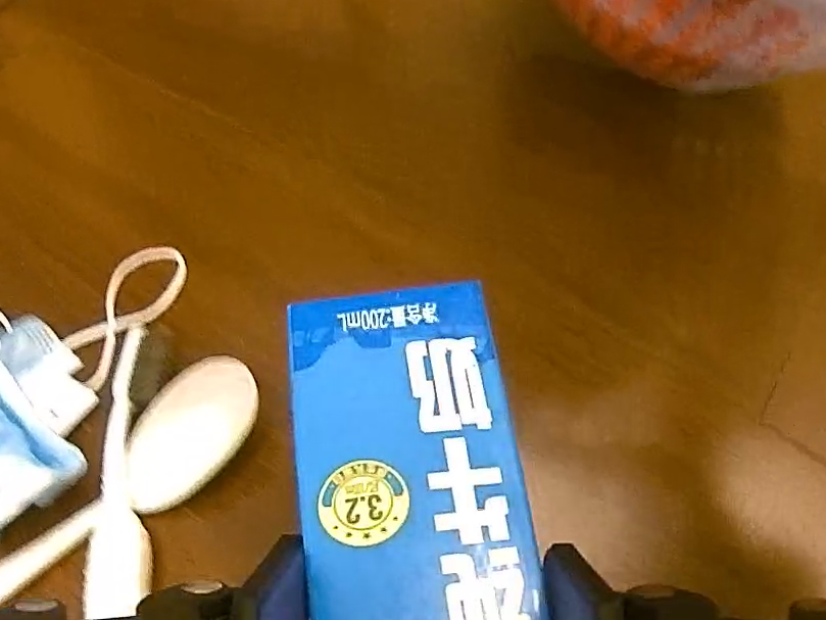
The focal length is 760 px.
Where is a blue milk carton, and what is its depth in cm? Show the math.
Position in the image: (425, 510)
Endpoints: (302, 547), (531, 519)
Apparent size = √((531 − 302)² + (547 − 519)²) = 231 px
Physical size ≈ 4.4 cm
Distance = focal length × physical size ÷ apparent size = 760 × 4.4 ÷ 231 = 14.5 cm
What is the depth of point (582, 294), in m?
0.290
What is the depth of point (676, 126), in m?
0.335
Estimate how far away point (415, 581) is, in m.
0.137
